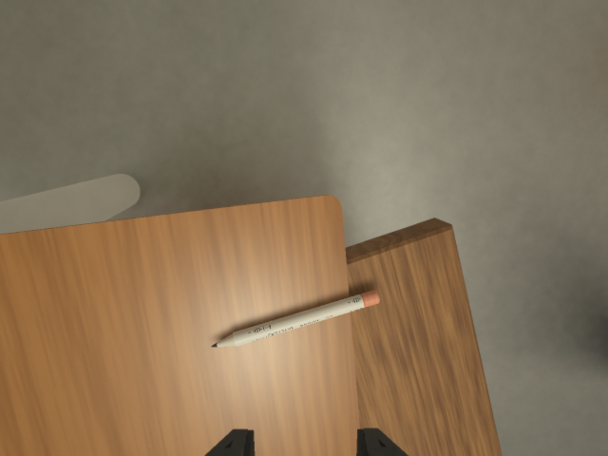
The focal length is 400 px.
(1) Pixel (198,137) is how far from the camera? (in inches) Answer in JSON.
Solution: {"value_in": 41.0}
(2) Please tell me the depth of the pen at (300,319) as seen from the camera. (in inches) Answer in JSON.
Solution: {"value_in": 8.9}
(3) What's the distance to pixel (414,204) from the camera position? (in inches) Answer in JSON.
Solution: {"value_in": 45.7}
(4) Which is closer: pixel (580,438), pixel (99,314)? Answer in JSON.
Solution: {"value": "pixel (99,314)"}
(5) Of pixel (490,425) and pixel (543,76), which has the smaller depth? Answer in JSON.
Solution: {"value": "pixel (490,425)"}
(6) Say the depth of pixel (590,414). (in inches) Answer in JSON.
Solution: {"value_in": 55.7}
